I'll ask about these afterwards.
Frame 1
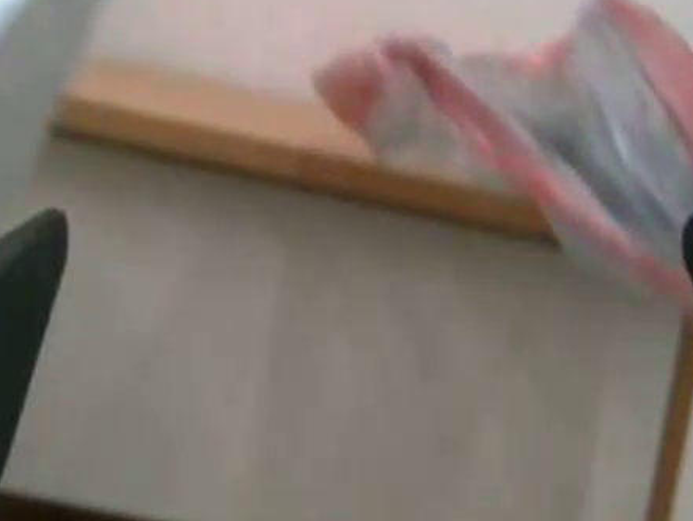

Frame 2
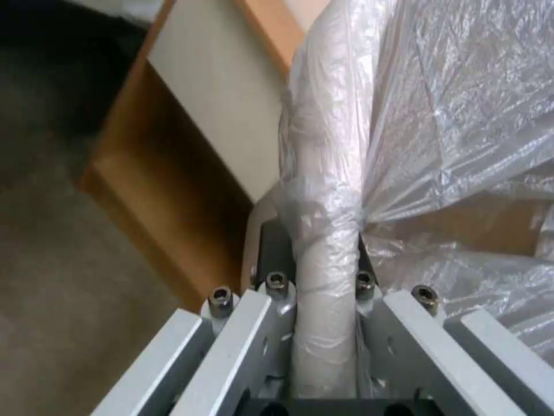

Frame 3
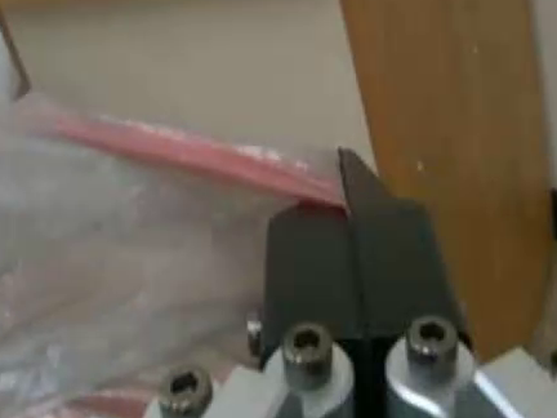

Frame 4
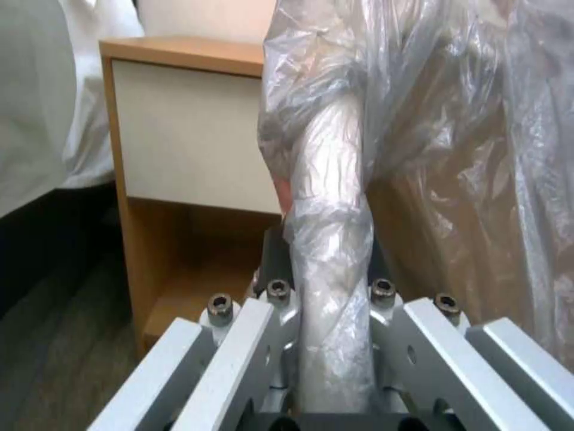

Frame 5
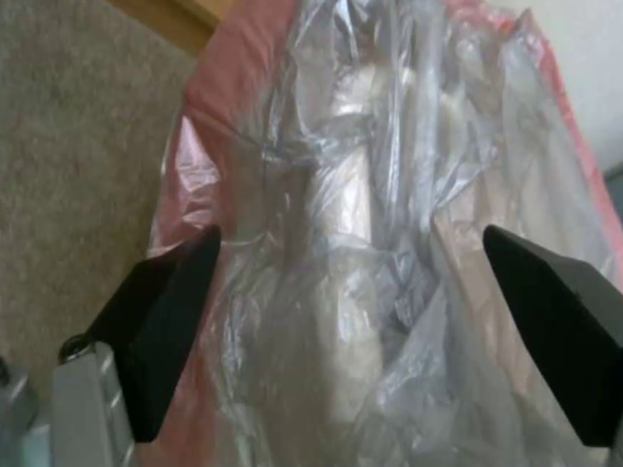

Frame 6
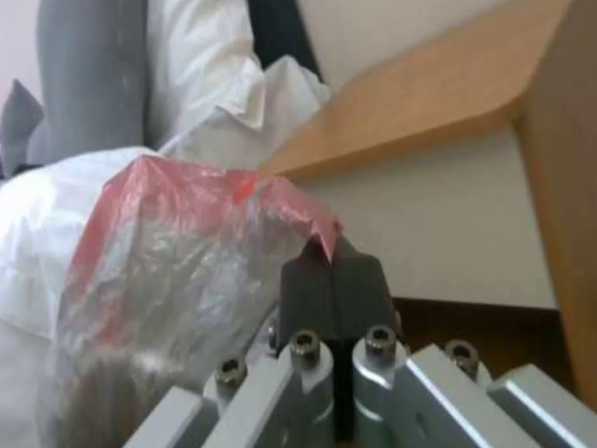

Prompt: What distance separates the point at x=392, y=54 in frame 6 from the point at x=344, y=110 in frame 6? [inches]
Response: 8.4 inches.

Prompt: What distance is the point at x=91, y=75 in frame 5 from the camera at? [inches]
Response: 13.8 inches.

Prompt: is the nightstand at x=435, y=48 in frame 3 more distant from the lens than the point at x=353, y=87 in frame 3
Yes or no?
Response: Yes.

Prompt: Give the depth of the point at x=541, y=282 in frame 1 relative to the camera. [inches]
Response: 15.5 inches.

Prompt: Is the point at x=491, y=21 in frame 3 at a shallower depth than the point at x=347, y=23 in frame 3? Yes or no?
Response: No.

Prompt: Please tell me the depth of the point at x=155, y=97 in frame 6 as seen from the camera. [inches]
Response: 29.2 inches.

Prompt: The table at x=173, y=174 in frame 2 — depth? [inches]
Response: 27.3 inches.

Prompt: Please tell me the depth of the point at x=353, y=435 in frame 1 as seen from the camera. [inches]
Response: 15.8 inches.

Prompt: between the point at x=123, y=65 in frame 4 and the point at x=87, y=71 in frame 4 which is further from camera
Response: The point at x=87, y=71 in frame 4.

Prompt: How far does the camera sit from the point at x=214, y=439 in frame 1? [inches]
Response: 15.6 inches.

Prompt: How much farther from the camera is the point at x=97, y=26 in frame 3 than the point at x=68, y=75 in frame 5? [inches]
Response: 6.6 inches.

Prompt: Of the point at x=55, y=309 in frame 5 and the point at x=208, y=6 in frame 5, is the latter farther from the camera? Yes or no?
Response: Yes.

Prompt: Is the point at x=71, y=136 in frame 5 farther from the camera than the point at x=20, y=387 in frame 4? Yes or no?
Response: No.

